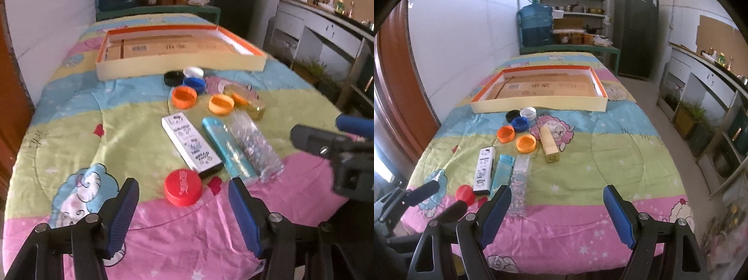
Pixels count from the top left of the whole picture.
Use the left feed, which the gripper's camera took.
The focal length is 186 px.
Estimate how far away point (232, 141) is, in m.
0.175
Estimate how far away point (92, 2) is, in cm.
73.3
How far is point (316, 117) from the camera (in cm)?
23.3
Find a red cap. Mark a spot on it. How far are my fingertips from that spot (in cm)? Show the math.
Where the fingertips would meet: at (183, 181), depth ≈ 13.1 cm
Red cap: at (182, 192), depth ≈ 13.4 cm
Forward = object depth - fingertip depth = 13.4 - 13.1 = 0.3 cm
Right of the fingertips ≈ -0.1 cm
Down from the fingertips ≈ 0.9 cm
Total distance = √(forward² + right² + down²) = √(0.3² + (-0.1)² + 0.9²) = 1.0 cm
